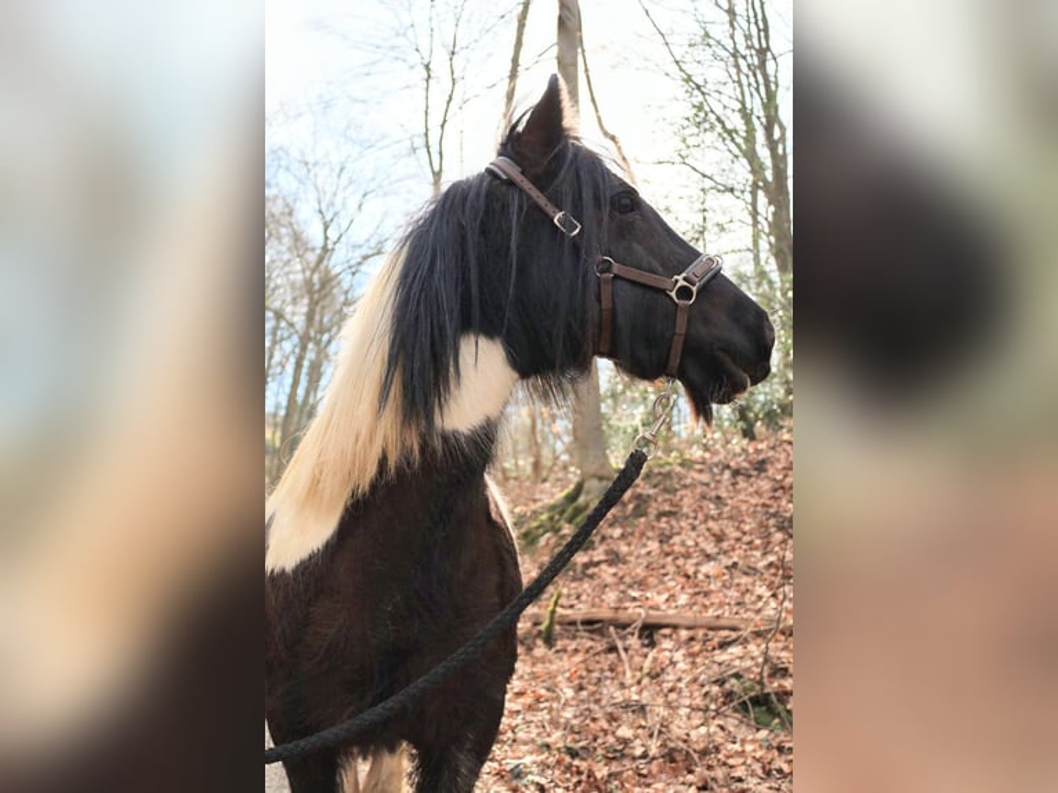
Give me the range from the camera to the lead rope. No need to be exact.
8 ft
